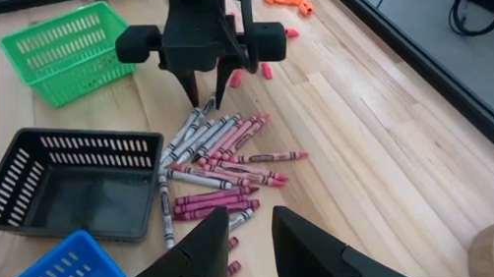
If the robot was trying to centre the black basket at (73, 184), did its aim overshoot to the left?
no

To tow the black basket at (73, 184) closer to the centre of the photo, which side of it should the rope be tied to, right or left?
right

